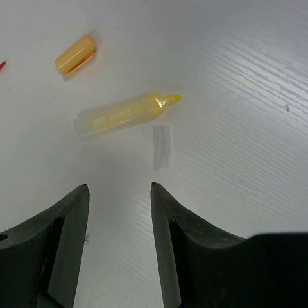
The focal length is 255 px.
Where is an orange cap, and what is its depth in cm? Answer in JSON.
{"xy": [76, 55], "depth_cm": 22.7}
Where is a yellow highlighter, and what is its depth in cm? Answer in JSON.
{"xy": [121, 114], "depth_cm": 23.4}
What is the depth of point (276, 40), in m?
0.20
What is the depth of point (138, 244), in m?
0.26
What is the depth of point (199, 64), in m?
0.22
